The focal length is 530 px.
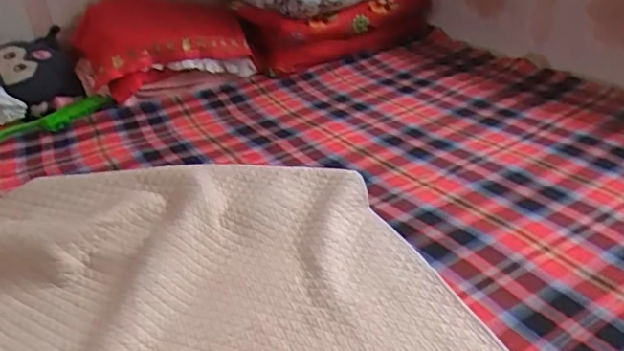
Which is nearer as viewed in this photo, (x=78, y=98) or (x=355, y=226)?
(x=355, y=226)

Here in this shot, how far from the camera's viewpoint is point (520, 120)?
1484mm

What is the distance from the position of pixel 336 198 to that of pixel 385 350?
38.6 centimetres

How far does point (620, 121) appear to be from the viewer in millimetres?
1411

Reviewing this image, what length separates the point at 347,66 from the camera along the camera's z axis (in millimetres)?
1822

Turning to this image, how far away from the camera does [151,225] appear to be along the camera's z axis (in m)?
1.101

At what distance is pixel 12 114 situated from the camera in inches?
58.99

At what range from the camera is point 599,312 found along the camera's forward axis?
0.912 m

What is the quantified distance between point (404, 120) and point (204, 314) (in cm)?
85.0

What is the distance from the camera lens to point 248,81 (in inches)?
68.86

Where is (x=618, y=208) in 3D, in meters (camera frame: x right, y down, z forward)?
(0.641, 0.070, 1.135)

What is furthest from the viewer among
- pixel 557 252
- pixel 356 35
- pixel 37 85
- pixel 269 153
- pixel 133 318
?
pixel 356 35

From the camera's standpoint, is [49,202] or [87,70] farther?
[87,70]

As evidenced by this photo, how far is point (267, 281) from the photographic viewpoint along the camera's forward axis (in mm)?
991

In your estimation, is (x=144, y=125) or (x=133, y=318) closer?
(x=133, y=318)

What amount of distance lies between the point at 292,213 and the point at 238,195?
12.7 centimetres

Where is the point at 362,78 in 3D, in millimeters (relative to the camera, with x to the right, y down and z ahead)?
(167, -322, 1771)

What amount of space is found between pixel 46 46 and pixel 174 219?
0.938 m

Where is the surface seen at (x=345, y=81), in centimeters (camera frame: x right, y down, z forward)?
(11.3, -31.4, 177.7)

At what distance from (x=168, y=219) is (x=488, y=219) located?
664 mm

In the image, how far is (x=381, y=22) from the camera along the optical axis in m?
1.920

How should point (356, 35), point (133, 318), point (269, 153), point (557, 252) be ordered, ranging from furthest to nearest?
point (356, 35) > point (269, 153) > point (557, 252) > point (133, 318)

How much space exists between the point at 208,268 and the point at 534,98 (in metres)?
1.107
